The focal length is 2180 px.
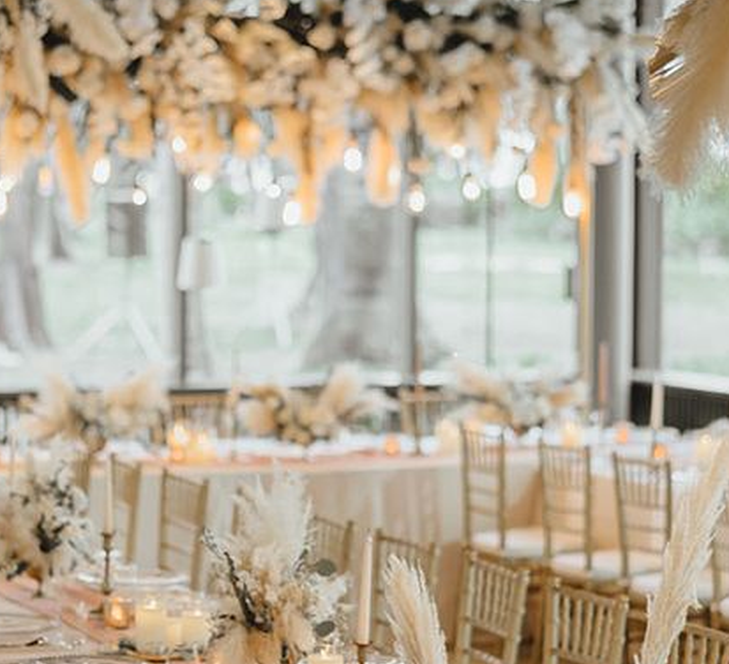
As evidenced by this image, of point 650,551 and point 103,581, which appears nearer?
point 103,581

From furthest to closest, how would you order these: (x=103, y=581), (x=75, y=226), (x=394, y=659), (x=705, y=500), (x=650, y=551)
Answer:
(x=75, y=226), (x=650, y=551), (x=103, y=581), (x=394, y=659), (x=705, y=500)

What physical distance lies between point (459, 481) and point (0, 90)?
4.70 m

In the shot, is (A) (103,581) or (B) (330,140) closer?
(A) (103,581)

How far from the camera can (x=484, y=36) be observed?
10.2 metres

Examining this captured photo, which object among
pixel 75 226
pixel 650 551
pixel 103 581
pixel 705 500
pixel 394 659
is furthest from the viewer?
pixel 75 226

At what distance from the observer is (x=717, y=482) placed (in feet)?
7.93

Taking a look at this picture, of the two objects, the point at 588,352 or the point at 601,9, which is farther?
the point at 588,352

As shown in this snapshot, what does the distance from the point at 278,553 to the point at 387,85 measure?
5.53 metres

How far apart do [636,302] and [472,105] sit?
11.5ft

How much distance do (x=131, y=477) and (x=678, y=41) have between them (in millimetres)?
7643

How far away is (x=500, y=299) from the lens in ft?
44.5

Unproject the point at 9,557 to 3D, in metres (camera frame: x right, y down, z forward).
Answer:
(-1.02, 0.65, 6.25)

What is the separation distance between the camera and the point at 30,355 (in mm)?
12688

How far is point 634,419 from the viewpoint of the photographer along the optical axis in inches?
532

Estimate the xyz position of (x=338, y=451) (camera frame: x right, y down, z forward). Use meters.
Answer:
(-0.13, 0.57, 10.50)

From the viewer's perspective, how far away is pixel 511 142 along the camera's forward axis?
10.8m

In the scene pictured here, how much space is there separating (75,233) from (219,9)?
135 inches

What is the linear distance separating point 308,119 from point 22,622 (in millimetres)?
4711

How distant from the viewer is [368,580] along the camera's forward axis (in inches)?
178

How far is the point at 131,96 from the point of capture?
9640 mm

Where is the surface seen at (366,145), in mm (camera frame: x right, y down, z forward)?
(10, -1120, 13100)

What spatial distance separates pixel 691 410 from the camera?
12.9 meters
